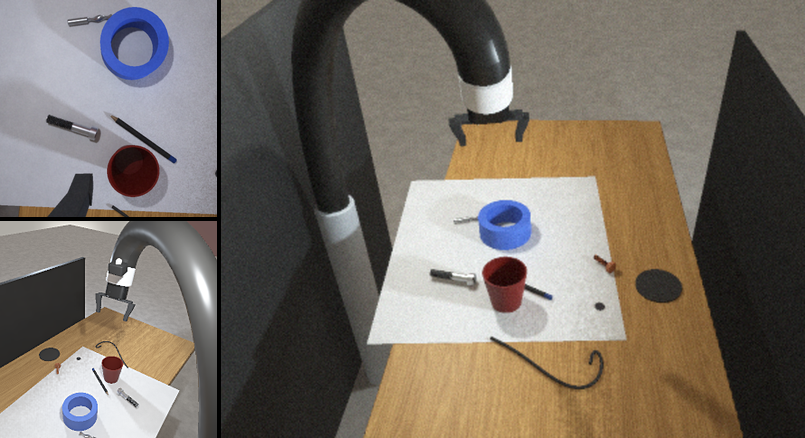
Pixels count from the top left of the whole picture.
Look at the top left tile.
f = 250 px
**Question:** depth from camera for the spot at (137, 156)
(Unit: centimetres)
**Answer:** 45.8 cm

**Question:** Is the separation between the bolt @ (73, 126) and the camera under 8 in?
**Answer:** no

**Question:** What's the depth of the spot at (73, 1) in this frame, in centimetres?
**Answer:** 45.6 cm

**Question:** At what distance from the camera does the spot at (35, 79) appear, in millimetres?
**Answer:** 458 mm

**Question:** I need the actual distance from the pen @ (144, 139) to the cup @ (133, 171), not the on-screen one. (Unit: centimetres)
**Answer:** 6.2 cm

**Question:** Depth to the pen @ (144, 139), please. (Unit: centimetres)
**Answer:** 45.1 cm

